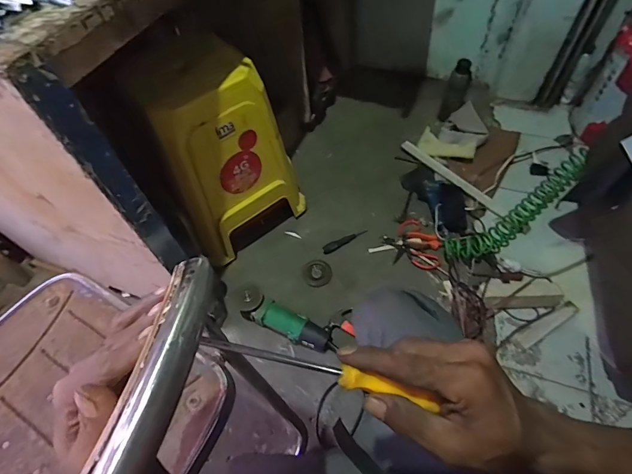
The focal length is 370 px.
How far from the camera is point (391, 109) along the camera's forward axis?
4.617ft

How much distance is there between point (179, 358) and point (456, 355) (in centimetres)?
18.8

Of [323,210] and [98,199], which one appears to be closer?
[98,199]

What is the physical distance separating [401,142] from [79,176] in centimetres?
105.8

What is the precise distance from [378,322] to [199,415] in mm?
294

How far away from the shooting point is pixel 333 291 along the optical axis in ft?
3.346

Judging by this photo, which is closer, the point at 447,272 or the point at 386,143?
the point at 447,272

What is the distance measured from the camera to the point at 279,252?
109.1 centimetres

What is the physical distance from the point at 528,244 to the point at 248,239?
80.5 cm

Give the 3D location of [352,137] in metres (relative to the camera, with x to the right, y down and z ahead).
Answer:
(0.130, -0.351, 1.325)

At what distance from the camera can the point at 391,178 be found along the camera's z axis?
125.2 centimetres

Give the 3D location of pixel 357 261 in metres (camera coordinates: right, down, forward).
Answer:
(0.119, 0.069, 1.067)

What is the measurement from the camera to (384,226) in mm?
1130

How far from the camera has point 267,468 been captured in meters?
0.594

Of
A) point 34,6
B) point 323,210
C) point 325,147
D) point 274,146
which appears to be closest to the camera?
point 34,6

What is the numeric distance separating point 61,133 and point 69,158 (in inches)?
1.44

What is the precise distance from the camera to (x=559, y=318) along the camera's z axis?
949 millimetres

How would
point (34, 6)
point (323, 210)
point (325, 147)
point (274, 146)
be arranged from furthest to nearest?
point (325, 147)
point (323, 210)
point (274, 146)
point (34, 6)

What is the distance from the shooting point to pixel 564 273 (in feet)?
3.336

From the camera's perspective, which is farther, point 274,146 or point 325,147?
point 325,147

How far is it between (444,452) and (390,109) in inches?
52.49

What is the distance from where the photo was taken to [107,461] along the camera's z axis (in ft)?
0.512

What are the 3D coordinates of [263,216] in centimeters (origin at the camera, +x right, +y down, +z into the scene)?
(-15.1, -5.9, 106.5)
